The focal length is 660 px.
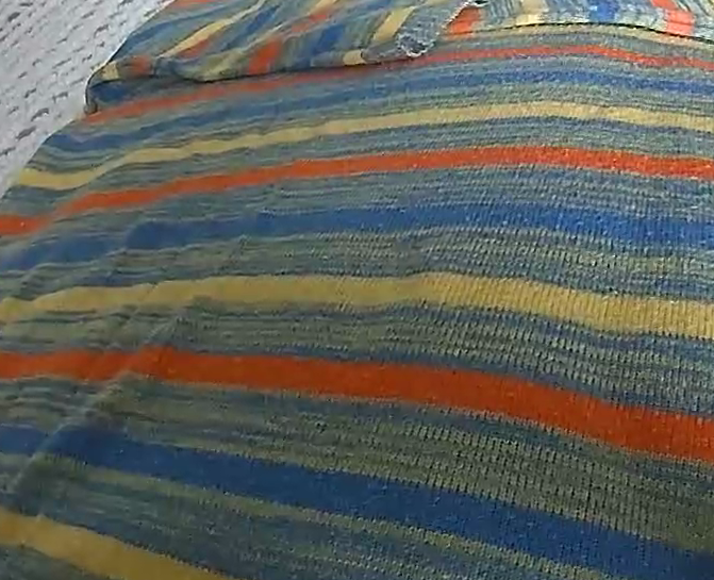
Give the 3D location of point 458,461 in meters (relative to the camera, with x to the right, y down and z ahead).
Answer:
(0.017, 0.029, 0.109)

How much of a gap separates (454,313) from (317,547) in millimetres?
55

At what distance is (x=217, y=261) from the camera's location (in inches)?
7.03

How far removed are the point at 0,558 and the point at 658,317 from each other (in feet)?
0.507

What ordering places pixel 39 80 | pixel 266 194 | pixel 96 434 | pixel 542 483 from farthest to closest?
pixel 39 80 → pixel 266 194 → pixel 96 434 → pixel 542 483

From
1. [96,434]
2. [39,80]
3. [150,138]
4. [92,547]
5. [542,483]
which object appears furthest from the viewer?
[39,80]

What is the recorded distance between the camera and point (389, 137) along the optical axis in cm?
19.9

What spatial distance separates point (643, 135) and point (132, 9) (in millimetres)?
498

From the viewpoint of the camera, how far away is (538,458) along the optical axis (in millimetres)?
105

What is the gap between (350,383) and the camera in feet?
0.428

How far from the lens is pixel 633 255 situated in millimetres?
134

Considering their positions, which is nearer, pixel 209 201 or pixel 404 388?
pixel 404 388

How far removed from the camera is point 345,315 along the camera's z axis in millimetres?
145

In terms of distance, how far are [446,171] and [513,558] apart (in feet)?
0.360

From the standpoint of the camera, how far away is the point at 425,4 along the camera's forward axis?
0.284 metres

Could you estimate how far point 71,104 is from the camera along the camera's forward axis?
0.386 metres

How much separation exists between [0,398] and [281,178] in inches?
4.12

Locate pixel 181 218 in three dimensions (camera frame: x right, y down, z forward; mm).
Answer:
(-56, -25, 204)

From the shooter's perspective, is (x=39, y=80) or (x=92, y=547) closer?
(x=92, y=547)

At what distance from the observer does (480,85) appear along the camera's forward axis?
0.211m

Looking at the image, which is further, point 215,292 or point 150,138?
point 150,138

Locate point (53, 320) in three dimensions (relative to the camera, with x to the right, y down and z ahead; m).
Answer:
(-0.095, 0.003, 0.190)

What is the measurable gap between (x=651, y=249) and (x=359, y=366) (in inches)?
2.68
